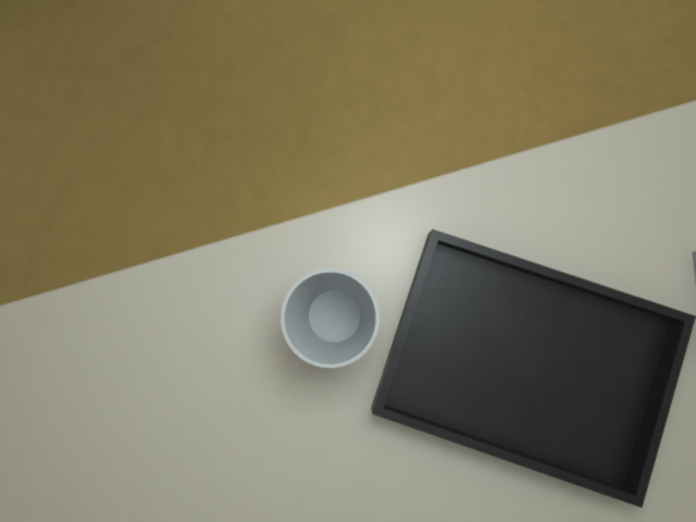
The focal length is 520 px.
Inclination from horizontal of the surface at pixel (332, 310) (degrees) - 0°
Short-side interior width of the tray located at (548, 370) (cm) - 16.9 centimeters
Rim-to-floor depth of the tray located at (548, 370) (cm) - 2.4 centimeters
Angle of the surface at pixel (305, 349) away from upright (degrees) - 8°
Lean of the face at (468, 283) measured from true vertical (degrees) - 90°
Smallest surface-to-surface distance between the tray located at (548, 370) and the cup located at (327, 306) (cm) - 3.1 centimeters
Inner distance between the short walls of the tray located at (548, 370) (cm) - 24.6 centimeters
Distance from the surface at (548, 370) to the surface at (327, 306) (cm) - 22.8 centimeters
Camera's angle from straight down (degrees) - 5°
